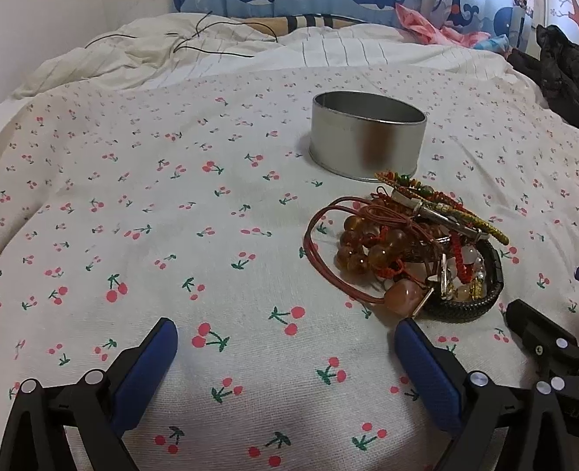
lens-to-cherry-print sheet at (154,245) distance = 153 millimeters
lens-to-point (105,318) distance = 112 millimeters
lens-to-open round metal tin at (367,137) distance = 176 millimeters
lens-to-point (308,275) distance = 133 millimeters
